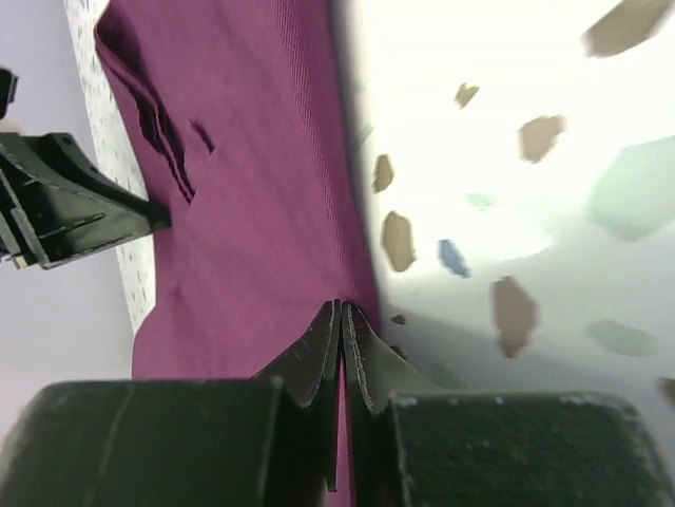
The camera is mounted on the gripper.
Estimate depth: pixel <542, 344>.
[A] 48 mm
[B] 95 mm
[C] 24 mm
B
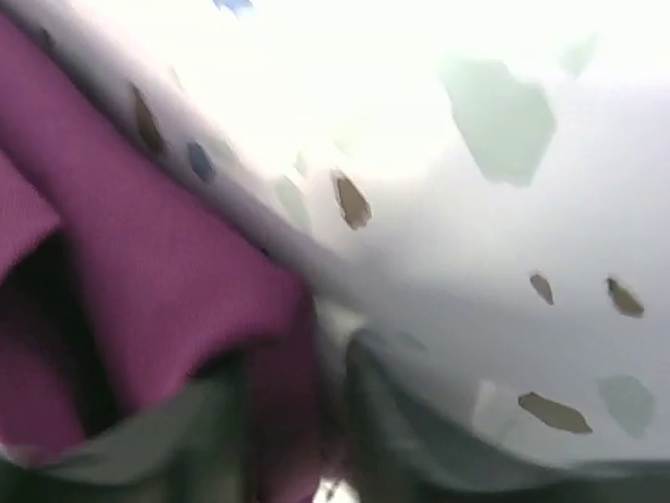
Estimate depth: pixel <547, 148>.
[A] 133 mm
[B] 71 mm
B
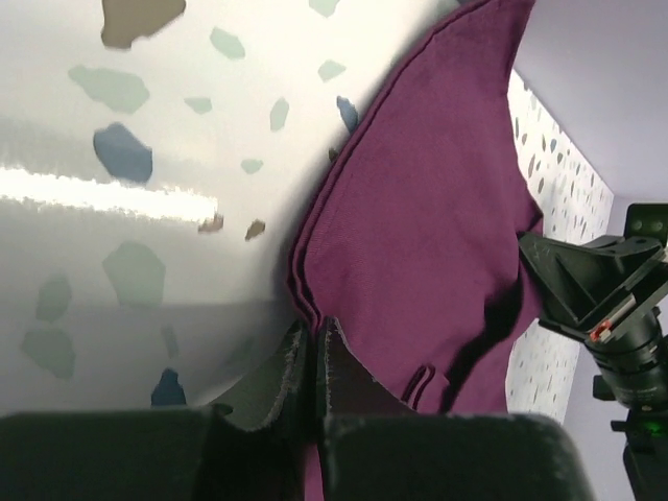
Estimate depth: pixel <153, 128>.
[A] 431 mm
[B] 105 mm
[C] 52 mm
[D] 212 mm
B
